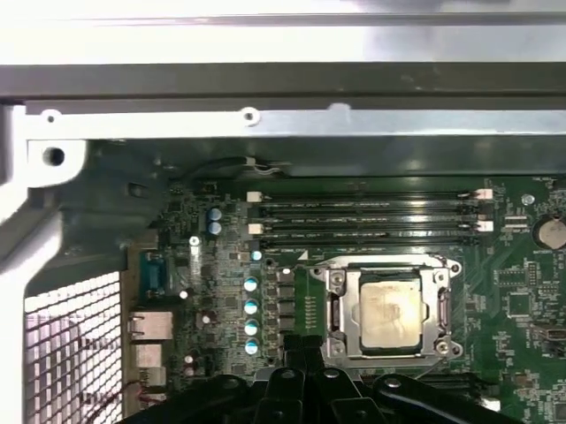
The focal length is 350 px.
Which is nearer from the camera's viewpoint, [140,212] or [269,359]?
[140,212]

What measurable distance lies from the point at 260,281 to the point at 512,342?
0.18 meters

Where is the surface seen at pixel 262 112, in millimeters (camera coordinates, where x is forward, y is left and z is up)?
(88, 5, 26)

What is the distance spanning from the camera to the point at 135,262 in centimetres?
21.6

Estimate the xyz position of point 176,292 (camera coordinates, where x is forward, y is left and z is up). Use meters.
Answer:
(0.233, 0.069, -0.051)

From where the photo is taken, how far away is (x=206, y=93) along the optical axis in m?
0.09

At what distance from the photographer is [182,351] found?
23.2 centimetres

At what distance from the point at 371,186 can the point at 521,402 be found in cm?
18.0

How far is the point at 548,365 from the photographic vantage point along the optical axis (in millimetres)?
238

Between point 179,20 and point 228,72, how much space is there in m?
0.21

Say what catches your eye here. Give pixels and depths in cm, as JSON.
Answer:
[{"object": "cpu cover", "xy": [336, 305], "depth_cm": 23.2}]

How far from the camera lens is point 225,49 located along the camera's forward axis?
0.856 ft

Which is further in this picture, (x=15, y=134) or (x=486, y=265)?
(x=486, y=265)

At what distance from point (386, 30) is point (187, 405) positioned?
0.910ft

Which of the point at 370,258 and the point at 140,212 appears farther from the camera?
the point at 370,258

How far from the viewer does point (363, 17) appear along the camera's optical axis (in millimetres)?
264

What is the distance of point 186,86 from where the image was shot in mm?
88

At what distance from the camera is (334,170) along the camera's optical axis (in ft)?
0.71
